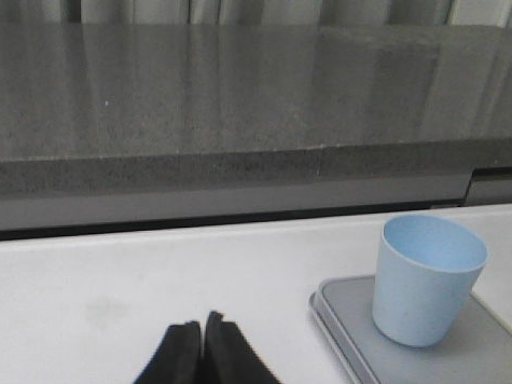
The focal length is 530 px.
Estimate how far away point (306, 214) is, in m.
0.655
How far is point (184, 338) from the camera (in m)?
0.113
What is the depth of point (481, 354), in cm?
41.0
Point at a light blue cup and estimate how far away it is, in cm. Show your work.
Position in the image: (417, 237)
Edge pixels: (396, 341), (445, 219)
Apparent size = √((445 - 396)² + (341 - 219)²) = 131 px
Actual size ≈ 10.1 cm
Distance = focal length · actual size / apparent size = 530 · 10.1 / 131 = 40.9 cm
